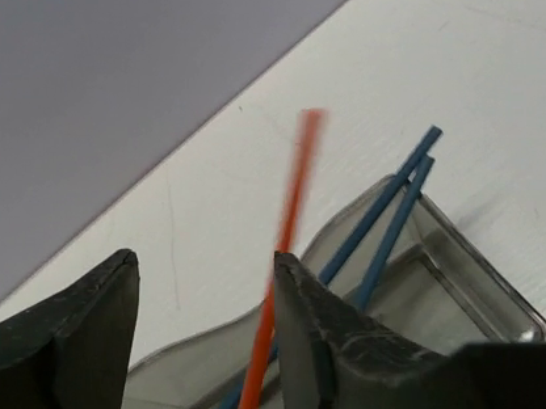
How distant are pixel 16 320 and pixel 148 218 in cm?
24.0

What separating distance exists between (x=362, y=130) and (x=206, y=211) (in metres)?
0.102

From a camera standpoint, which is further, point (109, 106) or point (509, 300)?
point (109, 106)

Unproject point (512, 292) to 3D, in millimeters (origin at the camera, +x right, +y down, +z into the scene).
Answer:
(76, 28, 171)

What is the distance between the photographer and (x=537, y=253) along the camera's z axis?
0.233 meters

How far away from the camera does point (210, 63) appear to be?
0.314 m

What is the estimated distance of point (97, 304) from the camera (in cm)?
10.1

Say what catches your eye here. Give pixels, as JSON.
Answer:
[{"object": "grey bin", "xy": [495, 308]}, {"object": "red stick", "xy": [265, 333]}]

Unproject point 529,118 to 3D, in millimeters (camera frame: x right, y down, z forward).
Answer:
(122, -41, 258)

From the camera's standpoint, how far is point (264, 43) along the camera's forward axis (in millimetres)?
325

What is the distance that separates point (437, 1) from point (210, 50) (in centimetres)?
13.4

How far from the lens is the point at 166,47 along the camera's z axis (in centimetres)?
29.0

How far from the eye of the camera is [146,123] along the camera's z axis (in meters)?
0.317

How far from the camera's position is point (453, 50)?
0.290m

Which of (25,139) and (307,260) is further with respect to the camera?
(25,139)

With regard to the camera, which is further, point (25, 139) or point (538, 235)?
point (25, 139)

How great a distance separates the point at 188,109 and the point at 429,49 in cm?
14.7

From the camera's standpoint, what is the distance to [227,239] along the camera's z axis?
0.297m
